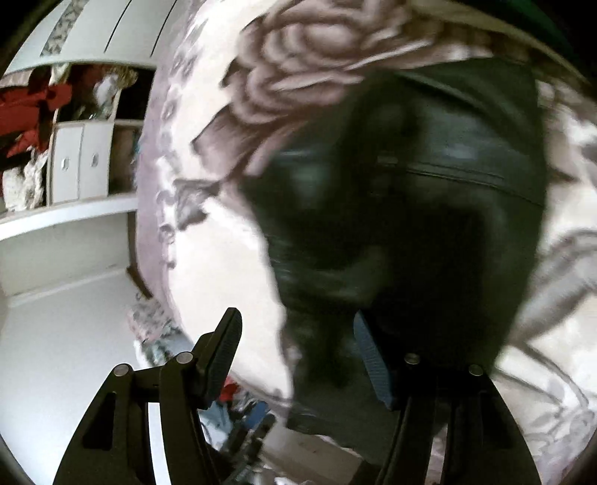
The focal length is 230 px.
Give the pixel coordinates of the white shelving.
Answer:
[75,164]

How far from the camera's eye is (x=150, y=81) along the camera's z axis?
0.874 meters

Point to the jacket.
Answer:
(410,209)
